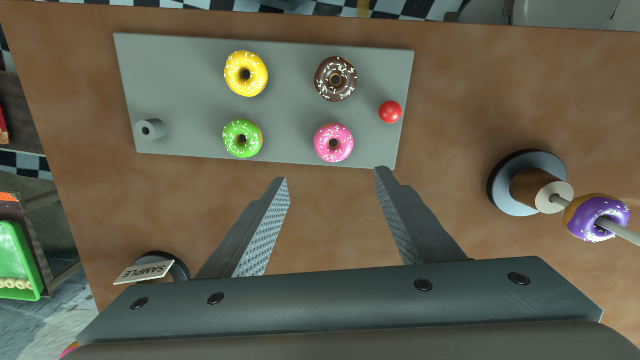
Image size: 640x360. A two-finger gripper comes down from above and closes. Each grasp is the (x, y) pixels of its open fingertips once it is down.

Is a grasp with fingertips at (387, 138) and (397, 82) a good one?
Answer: Yes

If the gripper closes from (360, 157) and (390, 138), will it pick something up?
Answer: No

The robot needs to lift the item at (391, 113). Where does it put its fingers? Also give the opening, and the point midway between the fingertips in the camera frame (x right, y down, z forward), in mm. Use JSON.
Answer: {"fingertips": [[378, 129], [397, 90]], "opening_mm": 47, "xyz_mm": [79, -80, 290]}

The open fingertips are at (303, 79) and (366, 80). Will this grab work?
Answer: Yes

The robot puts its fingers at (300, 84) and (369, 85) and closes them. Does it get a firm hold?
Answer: Yes

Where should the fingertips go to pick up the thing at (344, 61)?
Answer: [[307, 67], [362, 91]]

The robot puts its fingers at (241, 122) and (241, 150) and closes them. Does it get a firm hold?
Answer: No

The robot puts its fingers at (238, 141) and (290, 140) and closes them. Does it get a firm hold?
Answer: No

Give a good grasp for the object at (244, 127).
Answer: [[229, 111], [260, 160]]

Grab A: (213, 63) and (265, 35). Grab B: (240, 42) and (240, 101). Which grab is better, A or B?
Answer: B

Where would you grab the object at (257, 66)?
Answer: [[247, 104], [250, 40]]

